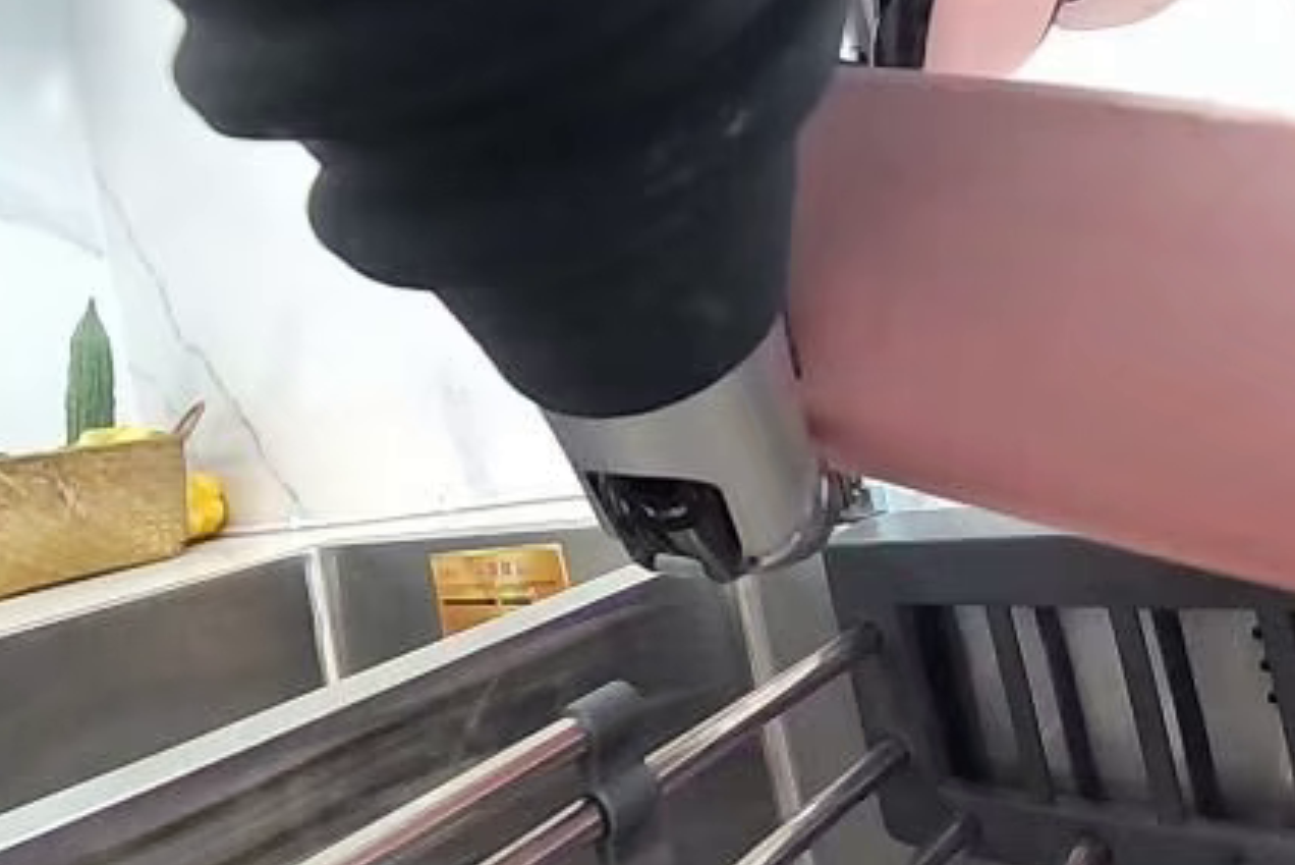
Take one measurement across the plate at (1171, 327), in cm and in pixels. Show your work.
True span ≈ 4.3 cm
Endpoints: (1138, 550), (1203, 115)
Span in pixels = √((1203 − 1138)² + (550 − 115)²) = 440 px
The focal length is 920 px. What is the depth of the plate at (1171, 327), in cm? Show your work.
Distance from the camera = focal length × true span / span in pixels = 920 × 4.3 / 440 = 9.0 cm
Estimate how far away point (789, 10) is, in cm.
6.2
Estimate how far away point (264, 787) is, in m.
0.219
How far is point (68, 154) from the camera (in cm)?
92.5
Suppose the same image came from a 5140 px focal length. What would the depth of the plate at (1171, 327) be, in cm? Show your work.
Distance from the camera = focal length × true span / span in pixels = 5140 × 4.3 / 440 = 50.2 cm
